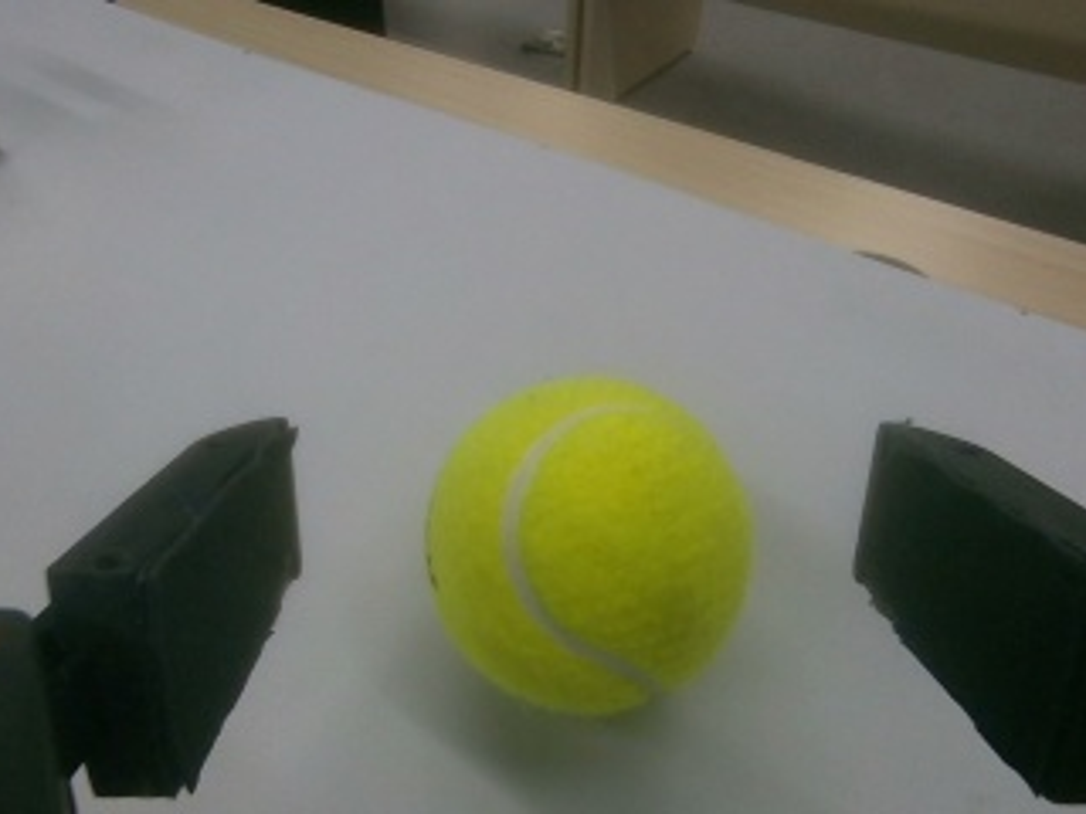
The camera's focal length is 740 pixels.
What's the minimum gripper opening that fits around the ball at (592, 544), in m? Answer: I'd put it at 0.061 m.
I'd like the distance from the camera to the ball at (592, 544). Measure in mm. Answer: Close to 123 mm.
